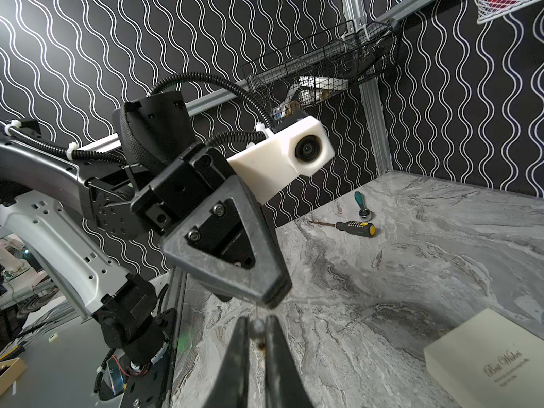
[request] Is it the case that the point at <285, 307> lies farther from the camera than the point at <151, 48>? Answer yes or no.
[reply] No.
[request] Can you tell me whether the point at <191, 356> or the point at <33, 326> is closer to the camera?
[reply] The point at <191, 356>, it seems.
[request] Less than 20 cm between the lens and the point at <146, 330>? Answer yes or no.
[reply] No.
